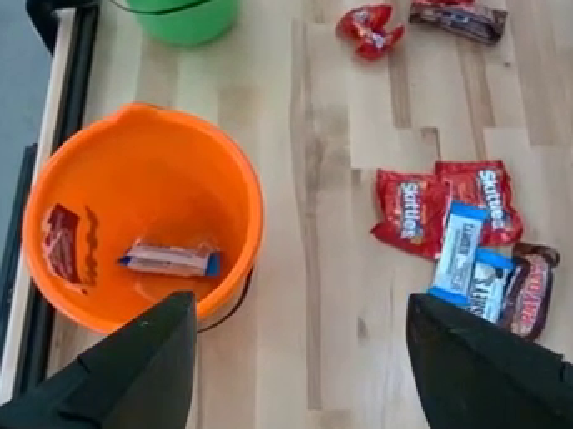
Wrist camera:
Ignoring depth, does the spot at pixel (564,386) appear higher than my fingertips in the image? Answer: No.
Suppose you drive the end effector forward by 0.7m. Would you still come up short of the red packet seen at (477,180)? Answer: No.
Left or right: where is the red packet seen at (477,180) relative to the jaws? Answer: Right.
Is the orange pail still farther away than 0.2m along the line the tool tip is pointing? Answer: Yes.
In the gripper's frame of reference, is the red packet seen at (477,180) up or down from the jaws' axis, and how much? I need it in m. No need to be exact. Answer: Down by 0.08m.
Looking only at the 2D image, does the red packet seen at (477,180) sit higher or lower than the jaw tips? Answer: Higher.
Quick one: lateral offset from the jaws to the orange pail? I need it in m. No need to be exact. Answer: Left by 0.10m.
